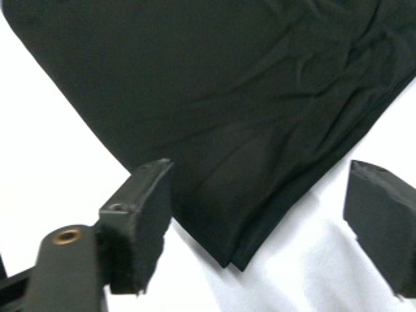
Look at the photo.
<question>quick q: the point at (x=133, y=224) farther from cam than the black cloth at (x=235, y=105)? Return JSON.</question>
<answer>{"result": false}</answer>
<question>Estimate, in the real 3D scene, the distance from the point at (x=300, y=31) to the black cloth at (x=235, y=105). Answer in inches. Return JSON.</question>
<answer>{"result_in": 2.3}</answer>
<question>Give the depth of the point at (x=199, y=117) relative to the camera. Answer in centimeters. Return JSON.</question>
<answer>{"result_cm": 13.5}</answer>
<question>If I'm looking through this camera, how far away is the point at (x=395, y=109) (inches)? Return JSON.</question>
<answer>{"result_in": 5.0}</answer>
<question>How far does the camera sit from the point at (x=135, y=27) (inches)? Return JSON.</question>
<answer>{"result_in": 6.6}</answer>
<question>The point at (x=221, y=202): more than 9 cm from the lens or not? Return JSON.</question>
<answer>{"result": true}</answer>
